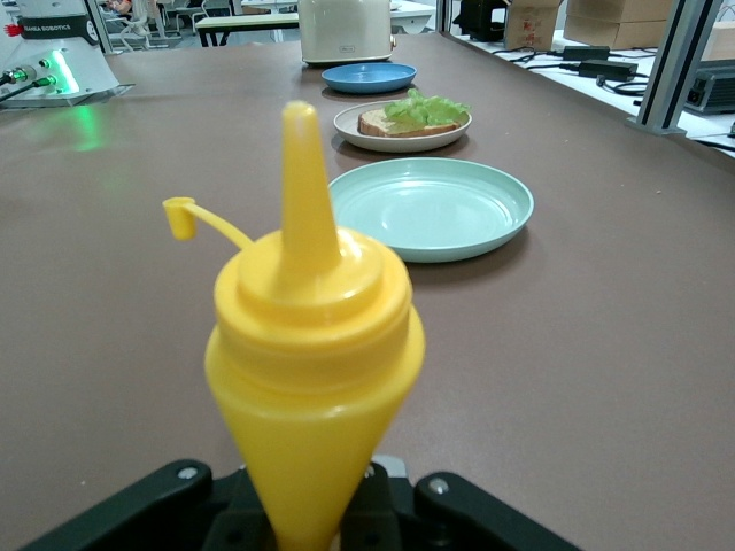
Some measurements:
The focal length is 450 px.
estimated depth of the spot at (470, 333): 30.3 centimetres.
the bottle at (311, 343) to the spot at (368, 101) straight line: 83.6 centimetres.
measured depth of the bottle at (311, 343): 7.3 centimetres.
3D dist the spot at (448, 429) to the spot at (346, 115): 56.0 centimetres.
